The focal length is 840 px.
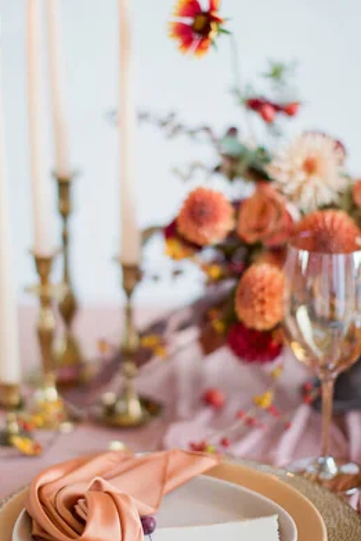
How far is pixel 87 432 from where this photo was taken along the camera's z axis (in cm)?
103

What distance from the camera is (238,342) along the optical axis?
1.02m

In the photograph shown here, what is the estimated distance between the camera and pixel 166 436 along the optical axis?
39.1 inches

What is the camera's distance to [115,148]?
2514 millimetres

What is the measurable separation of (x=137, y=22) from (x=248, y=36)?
0.32 m

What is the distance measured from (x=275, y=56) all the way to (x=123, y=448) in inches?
65.6

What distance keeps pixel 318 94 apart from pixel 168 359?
4.64 ft

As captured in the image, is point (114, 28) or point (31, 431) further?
point (114, 28)

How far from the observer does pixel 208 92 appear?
243 centimetres

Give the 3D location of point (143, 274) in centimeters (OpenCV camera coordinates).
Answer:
(-5, 1, 106)

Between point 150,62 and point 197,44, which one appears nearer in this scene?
point 197,44

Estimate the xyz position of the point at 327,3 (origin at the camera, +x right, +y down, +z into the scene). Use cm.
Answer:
(40, -73, 232)

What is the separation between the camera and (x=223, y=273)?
3.46 feet

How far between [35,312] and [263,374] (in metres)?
0.48

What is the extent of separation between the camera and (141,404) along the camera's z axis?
3.65 ft

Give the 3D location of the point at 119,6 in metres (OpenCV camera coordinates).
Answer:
(-0.07, -0.32, 1.00)

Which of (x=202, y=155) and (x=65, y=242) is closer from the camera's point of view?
(x=65, y=242)

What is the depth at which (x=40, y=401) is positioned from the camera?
106 cm

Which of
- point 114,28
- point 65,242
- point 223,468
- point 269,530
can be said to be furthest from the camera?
point 114,28

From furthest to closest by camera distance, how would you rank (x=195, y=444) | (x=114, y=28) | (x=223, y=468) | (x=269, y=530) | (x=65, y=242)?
(x=114, y=28) → (x=65, y=242) → (x=195, y=444) → (x=223, y=468) → (x=269, y=530)

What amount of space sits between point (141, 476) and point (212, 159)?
1.54 feet

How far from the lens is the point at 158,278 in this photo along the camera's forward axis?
3.54 ft

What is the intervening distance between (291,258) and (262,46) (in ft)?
5.52
